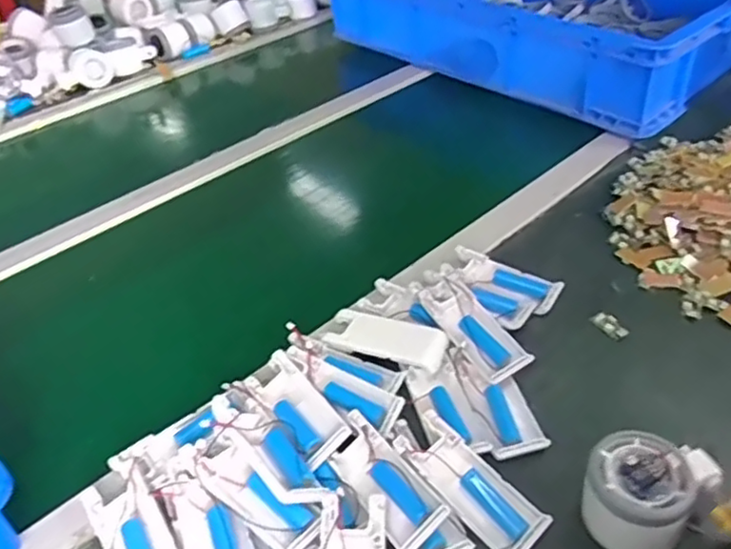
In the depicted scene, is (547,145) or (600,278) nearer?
(600,278)

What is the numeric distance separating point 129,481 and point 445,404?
0.738 ft

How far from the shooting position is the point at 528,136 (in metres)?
0.860

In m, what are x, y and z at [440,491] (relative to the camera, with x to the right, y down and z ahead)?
(0.049, 0.141, 0.417)

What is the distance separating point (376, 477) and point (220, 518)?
4.00 inches

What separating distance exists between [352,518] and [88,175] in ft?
2.838

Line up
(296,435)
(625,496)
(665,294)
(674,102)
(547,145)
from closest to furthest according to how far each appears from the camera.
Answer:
(625,496) → (296,435) → (665,294) → (674,102) → (547,145)

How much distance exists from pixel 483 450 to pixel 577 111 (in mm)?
484

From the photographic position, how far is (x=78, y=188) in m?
1.073

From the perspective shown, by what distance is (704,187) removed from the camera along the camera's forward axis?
61.7 cm

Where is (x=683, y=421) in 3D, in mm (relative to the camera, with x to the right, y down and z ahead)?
(229, 105, 452)

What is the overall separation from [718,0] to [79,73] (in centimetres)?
96.3

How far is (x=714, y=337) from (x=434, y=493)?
0.272m

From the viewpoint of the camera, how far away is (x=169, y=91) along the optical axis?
105.8 centimetres

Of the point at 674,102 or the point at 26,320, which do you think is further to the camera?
the point at 674,102

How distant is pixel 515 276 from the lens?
0.563 meters

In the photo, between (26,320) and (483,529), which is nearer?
(483,529)

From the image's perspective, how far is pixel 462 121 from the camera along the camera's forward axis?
36.59 inches

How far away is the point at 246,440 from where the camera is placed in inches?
16.82

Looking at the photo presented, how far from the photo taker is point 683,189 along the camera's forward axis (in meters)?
0.626

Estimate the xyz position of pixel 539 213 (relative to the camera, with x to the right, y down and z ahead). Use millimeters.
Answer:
(181, -63, 651)

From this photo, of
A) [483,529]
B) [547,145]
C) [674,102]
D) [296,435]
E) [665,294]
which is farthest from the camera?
[547,145]

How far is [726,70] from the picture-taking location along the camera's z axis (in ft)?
2.523
